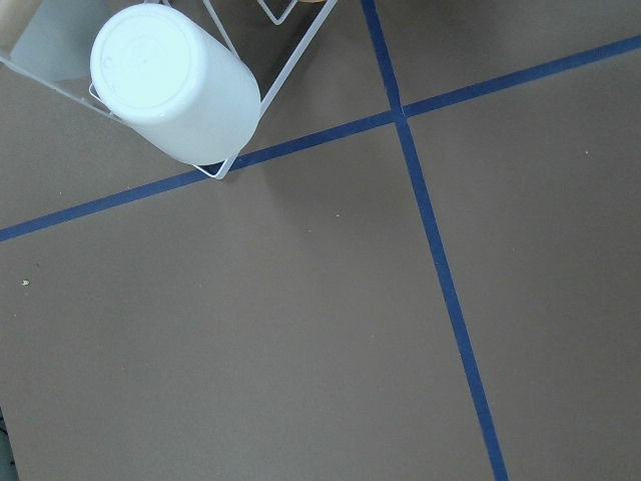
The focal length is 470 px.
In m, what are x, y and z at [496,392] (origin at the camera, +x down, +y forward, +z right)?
(0.115, 0.360, 0.136)

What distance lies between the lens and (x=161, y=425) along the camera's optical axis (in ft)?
1.280

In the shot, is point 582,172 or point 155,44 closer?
point 155,44

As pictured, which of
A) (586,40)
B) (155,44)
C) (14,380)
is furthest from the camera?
(14,380)

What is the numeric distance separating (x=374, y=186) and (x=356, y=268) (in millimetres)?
66

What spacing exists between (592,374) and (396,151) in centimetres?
22.6

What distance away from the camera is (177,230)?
388mm

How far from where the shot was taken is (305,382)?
0.377 m

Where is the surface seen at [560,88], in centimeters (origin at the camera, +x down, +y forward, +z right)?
(-11.8, 35.3, 18.2)

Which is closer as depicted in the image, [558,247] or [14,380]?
[558,247]

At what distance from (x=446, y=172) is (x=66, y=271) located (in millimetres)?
327

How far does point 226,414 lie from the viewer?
38.4cm

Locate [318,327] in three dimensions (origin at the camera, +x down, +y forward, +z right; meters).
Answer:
(0.068, 0.375, -0.002)

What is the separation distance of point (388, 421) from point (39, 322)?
30.7cm

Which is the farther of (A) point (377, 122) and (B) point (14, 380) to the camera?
(B) point (14, 380)

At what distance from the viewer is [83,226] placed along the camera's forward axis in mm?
397

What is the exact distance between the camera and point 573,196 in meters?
0.353

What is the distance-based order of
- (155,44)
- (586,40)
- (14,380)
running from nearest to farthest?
(155,44), (586,40), (14,380)

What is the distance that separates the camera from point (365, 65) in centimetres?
37.0

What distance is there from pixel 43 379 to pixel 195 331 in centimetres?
14.4

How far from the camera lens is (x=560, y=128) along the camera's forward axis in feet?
1.160

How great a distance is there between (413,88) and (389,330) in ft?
0.627

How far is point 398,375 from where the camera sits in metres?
0.368
